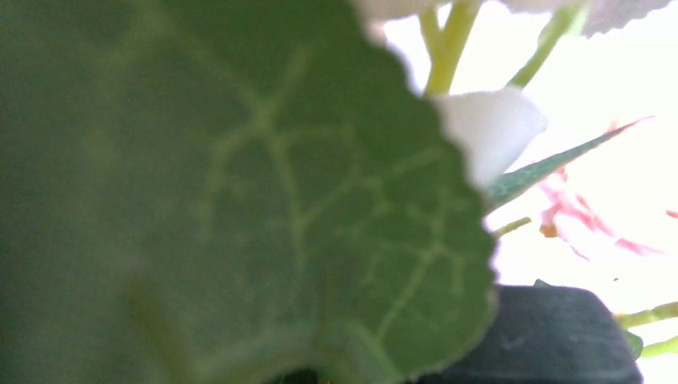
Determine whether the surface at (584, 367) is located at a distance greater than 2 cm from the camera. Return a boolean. true
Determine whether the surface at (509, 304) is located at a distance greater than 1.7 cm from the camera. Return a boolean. true
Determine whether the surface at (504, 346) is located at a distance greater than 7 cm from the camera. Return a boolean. false
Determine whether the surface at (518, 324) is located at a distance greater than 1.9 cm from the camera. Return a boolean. true
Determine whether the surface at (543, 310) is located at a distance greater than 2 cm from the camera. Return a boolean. true
